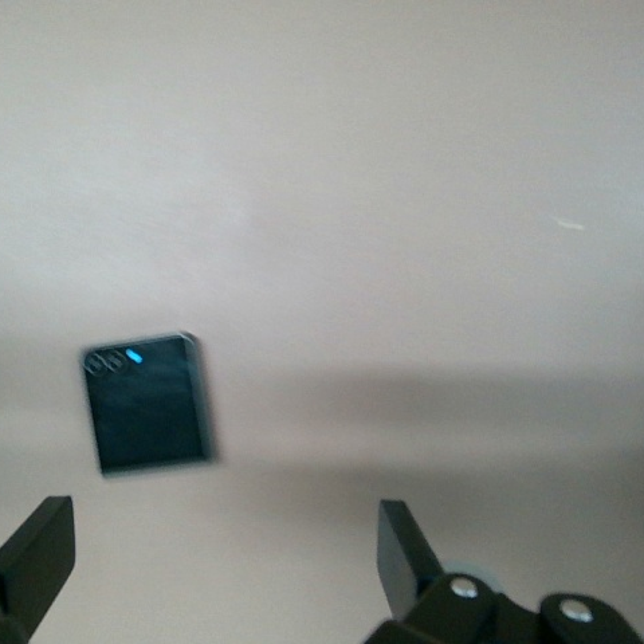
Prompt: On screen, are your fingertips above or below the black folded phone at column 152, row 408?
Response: Below.

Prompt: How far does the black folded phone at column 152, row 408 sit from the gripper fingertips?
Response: Approximately 7.2 inches.

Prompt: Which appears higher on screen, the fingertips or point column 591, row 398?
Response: Point column 591, row 398.

